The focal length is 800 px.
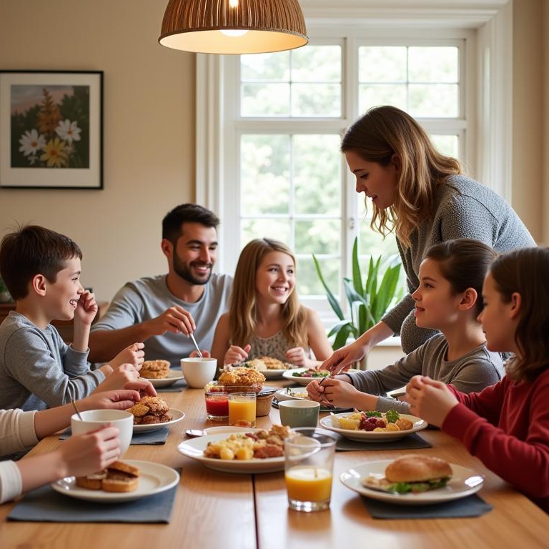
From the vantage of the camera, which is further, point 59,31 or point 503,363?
point 59,31

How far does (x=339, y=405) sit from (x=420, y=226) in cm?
71

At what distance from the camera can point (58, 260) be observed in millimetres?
2211

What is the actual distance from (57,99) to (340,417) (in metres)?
3.06

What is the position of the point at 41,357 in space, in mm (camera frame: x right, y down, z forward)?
(-598, 214, 2021)

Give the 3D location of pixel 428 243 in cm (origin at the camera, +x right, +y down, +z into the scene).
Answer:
(45, -9, 232)

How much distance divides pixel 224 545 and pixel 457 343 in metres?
1.11

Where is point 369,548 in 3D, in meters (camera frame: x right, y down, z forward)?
(0.13, 0.37, 1.08)

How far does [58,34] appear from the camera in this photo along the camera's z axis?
4.24 m

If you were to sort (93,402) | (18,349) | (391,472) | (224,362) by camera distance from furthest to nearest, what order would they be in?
(224,362) → (18,349) → (93,402) → (391,472)

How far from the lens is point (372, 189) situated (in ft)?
8.01

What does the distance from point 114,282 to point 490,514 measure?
332 centimetres

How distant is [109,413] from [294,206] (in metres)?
3.15

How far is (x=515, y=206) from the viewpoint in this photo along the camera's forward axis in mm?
4347

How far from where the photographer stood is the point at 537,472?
1.29m

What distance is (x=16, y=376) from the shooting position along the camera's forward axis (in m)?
2.03

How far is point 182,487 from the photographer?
4.43 ft

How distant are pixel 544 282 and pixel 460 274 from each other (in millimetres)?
490

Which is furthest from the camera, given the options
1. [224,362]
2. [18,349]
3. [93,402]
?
[224,362]

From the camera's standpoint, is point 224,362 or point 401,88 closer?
point 224,362

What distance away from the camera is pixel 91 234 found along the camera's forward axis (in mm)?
4284

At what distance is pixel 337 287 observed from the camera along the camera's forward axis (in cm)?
457

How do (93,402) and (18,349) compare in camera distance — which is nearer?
(93,402)
